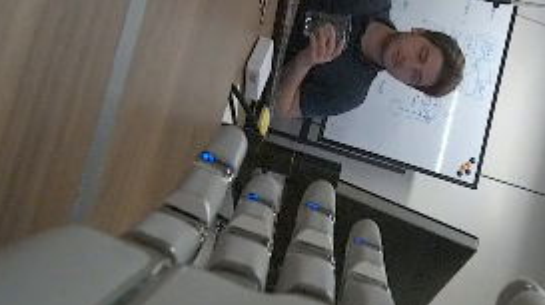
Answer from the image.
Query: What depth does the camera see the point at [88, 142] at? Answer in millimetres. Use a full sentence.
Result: The point at [88, 142] has a depth from the camera of 273 mm.
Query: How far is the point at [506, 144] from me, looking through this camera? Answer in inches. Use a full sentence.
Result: The estimated depth of the point at [506, 144] from the camera is 83.7 in.
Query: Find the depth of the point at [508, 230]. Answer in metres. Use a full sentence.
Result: The point at [508, 230] appears at a camera distance of 2.112 m.
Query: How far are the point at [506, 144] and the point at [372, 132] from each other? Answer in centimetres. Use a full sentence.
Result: Between the point at [506, 144] and the point at [372, 132], the distance is 78.9 cm.
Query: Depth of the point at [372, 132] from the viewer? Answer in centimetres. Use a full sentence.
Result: Measured from the camera, the point at [372, 132] is 196.8 cm away.
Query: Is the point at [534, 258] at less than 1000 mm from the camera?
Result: No
